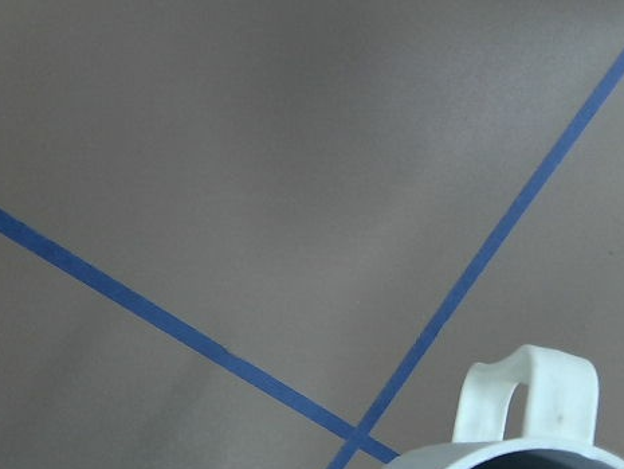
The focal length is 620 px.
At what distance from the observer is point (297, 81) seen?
0.330 meters

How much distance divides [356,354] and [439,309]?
0.186 ft

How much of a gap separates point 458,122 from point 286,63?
10.2 cm

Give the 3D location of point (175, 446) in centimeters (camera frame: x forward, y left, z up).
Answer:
(34.4, 7.6, -11.8)

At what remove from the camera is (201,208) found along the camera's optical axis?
329mm

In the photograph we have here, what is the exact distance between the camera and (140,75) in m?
0.312

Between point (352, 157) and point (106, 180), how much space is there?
0.420 ft

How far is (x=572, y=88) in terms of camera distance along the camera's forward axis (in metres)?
0.367

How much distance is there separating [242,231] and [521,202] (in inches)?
6.57

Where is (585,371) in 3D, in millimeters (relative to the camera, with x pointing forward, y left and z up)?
(179, -80, -40)

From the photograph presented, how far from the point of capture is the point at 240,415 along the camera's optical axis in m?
0.351

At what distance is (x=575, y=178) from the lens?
0.377m

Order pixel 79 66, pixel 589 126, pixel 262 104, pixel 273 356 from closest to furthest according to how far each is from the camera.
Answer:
1. pixel 79 66
2. pixel 262 104
3. pixel 273 356
4. pixel 589 126

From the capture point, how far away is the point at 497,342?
38.2 centimetres

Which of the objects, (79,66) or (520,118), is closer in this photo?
(79,66)

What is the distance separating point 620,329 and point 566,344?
40 millimetres

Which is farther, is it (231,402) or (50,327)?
(231,402)

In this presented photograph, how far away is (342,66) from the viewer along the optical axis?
0.334 m

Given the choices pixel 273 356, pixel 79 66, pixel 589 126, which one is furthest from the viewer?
pixel 589 126

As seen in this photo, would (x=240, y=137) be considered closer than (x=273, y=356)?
Yes

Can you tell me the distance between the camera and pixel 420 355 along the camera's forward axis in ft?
1.219

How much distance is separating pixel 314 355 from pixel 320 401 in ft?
0.094

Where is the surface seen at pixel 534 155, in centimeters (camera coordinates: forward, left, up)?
(36.8, -13.1, 4.7)
